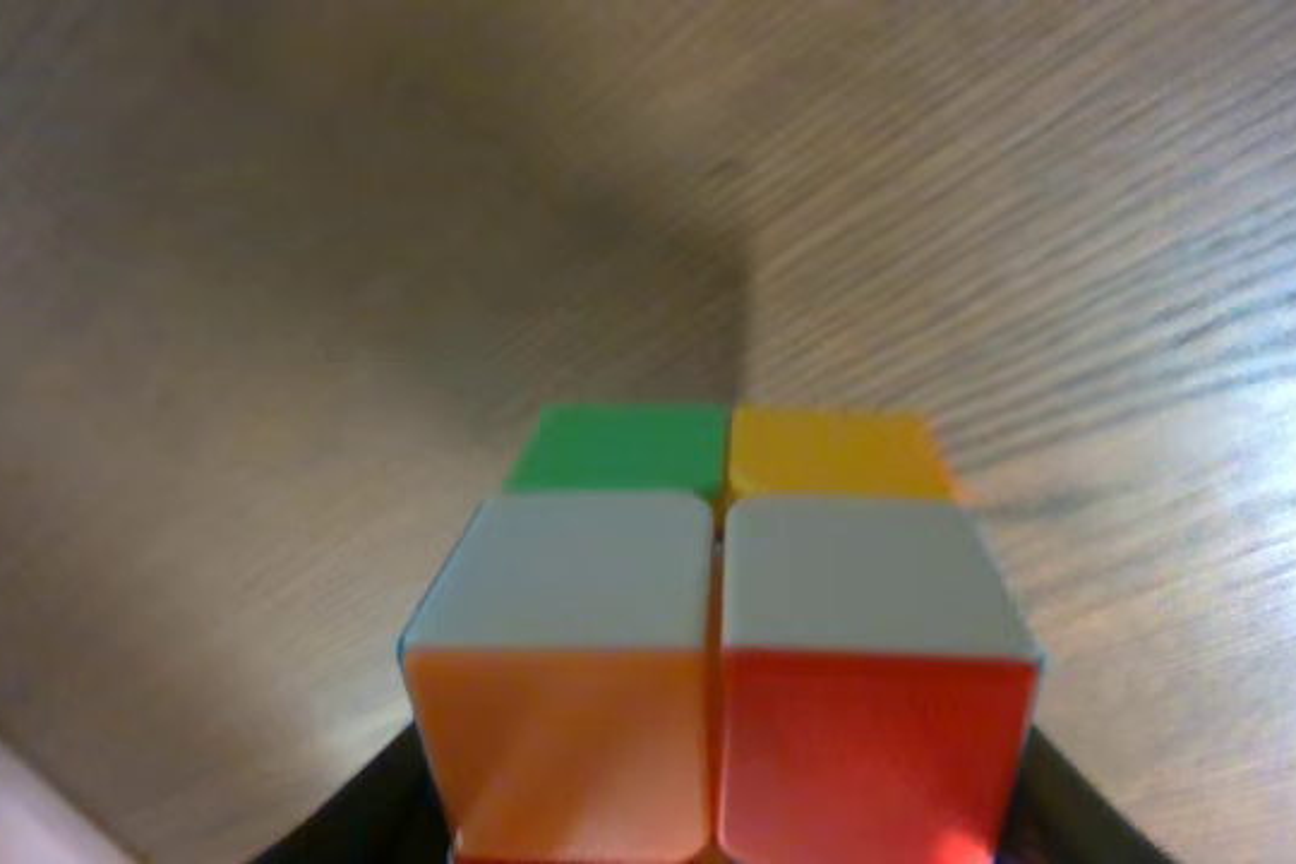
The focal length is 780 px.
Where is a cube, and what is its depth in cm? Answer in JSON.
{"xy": [877, 646], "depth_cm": 6.1}
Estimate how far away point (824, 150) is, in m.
0.123
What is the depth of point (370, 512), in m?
0.176
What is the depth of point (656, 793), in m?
0.068
